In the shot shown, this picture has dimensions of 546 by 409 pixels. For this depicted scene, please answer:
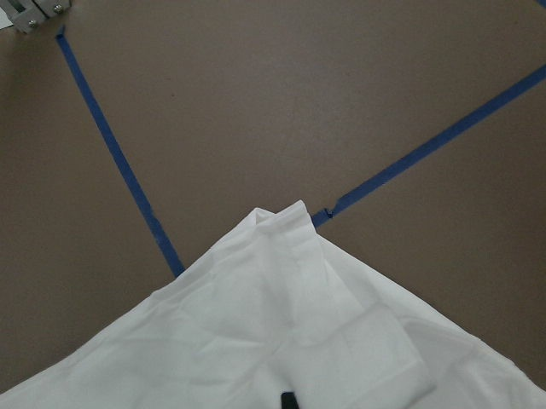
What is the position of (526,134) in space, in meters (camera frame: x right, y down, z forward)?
(0.197, -0.054, 0.307)

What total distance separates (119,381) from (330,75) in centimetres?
30.7

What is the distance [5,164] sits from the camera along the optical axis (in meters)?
0.394

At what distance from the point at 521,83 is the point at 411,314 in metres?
0.213

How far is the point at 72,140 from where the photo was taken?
0.389m

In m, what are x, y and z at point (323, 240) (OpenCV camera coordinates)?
(0.038, 0.029, 0.304)

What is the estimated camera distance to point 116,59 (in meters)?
0.417

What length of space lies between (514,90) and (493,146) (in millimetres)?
55

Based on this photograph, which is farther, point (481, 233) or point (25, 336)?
point (25, 336)

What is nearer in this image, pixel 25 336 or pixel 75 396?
pixel 75 396

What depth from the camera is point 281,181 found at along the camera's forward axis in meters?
0.331

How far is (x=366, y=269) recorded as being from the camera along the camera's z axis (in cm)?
28.9

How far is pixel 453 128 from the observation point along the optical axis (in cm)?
32.0

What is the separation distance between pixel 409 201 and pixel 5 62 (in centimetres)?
46.4

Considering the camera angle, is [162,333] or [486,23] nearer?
[162,333]

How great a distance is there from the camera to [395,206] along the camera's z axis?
306 millimetres

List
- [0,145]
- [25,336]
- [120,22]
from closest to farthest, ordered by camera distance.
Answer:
[25,336], [0,145], [120,22]

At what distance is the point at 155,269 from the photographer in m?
0.322

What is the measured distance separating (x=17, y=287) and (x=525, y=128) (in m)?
0.441

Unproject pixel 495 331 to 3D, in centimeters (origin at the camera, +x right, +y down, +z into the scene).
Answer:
(14.8, 8.5, 26.3)

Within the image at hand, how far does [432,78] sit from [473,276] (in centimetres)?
17.1

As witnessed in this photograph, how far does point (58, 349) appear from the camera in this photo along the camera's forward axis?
31.3cm

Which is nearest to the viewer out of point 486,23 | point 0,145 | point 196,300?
point 196,300
